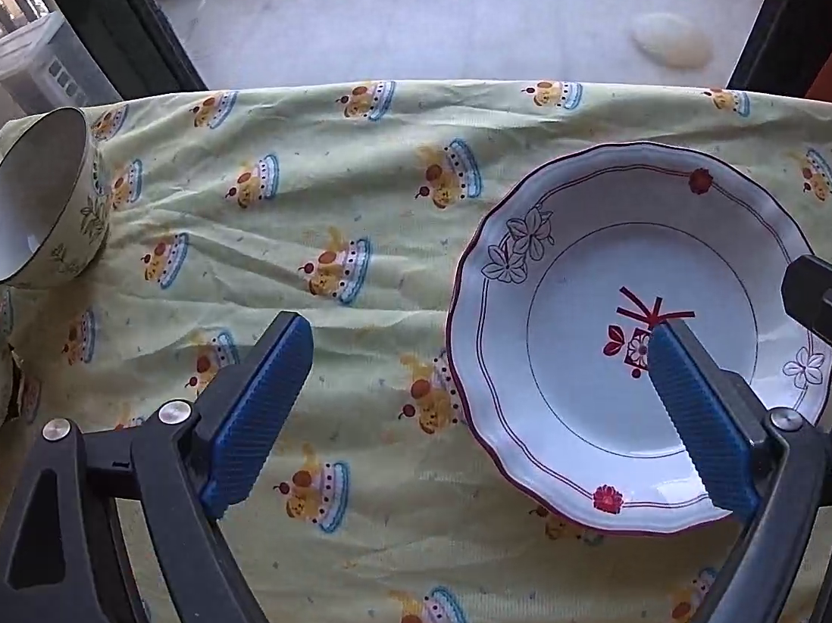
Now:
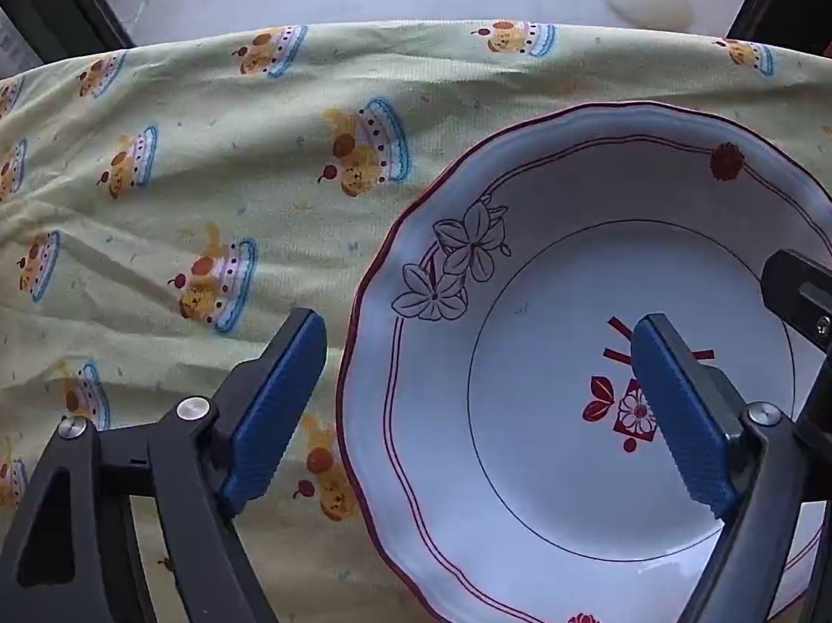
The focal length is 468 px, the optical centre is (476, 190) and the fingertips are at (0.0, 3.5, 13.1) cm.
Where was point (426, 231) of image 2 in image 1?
[501, 225]
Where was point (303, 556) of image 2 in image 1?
[402, 464]
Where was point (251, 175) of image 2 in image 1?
[362, 192]
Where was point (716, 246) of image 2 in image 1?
[695, 240]
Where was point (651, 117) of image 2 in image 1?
[649, 153]
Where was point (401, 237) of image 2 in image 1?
[487, 229]
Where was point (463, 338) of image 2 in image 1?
[524, 297]
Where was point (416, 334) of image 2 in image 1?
[496, 291]
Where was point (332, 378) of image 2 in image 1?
[432, 327]
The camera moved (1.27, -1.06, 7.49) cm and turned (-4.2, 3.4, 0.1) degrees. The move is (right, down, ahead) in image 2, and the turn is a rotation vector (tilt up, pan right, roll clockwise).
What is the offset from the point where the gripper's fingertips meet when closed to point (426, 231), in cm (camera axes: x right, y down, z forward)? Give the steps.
In image 1: (501, 225)
Lens distortion: small
Corrected for the turn = (501, 225) rotated by (4.2, -3.4, -0.1) degrees = (473, 191)
Disparity in x = 473 − 426 = 47 px
Pixels from centre = 473 − 476 = -3 px
Depth = (focal length × move right − pixels from centre × move ahead) / disparity = (468 × 1.27 − (-3) × 7.49) / 47 = (594.36 − (-22.47)) / 47 = 616.83 / 47 = 13.1 cm
Right of the camera = (x − centre x) × depth / focal length = (426 − 476) × 13.1 / 468 = -1.4 cm
Down from the camera = (y − centre y) × depth / focal length = (231 − 190) × 13.1 / 468 = 1.1 cm
Offset = (right, down, depth) − fingertips = (-1.4, 1.1, 13.1) − (0.0, 3.5, 13.1) = (-1.4, -2.4, 0.0) cm
Is that point where the fingertips would close? no
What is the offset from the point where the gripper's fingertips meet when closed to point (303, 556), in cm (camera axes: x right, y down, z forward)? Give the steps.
In image 1: (402, 464)
Lens distortion: too large to triangulate
Depth by eye ≈ 10.7 cm
Right of the camera ≈ -5.5 cm
Down from the camera ≈ 11.7 cm
Offset = (right, down, depth) − fingertips = (-5.5, 11.7, 10.7) − (0.0, 3.5, 13.1) = (-5.5, 8.2, -2.4) cm
Is that point where the fingertips would close? no
